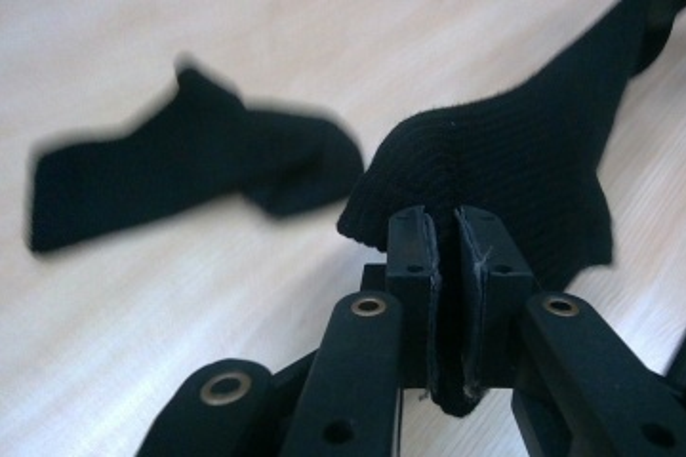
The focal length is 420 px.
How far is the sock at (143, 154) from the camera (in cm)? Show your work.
True size ≈ 15.6 cm
Endpoints: (36, 171), (335, 126)
Size in the image = √((335 - 36)² + (171 - 126)²) = 302 px
Depth = focal length × true size / size in the image = 420 × 15.6 / 302 = 21.7 cm
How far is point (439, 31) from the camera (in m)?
0.306
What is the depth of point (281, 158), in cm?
20.7
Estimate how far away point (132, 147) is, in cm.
22.2
